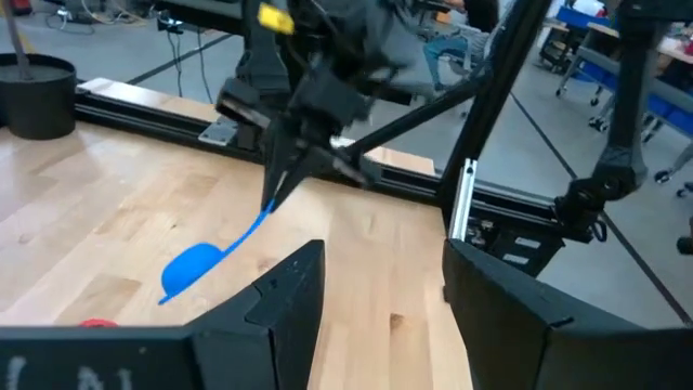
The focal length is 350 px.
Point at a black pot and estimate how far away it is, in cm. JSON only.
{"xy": [37, 99], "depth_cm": 50.1}
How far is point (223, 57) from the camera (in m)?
3.447
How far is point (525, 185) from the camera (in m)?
2.749
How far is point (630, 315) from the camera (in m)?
1.826
